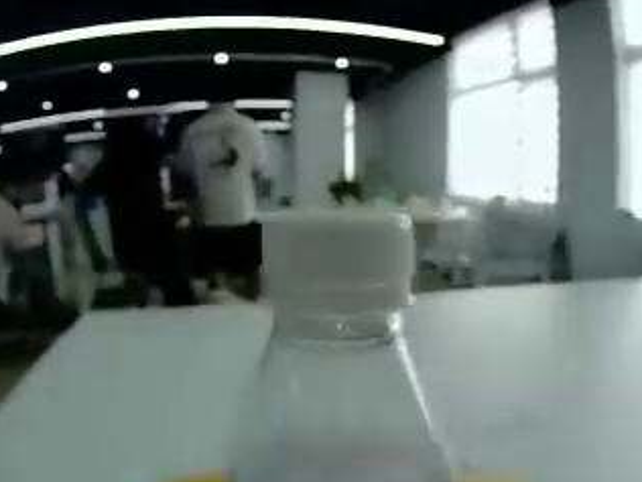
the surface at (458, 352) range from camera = 69 cm.
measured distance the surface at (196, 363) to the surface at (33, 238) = 293 cm.
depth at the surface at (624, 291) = 110 cm.
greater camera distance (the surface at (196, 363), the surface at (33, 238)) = The surface at (33, 238).
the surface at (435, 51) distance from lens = 472 cm.
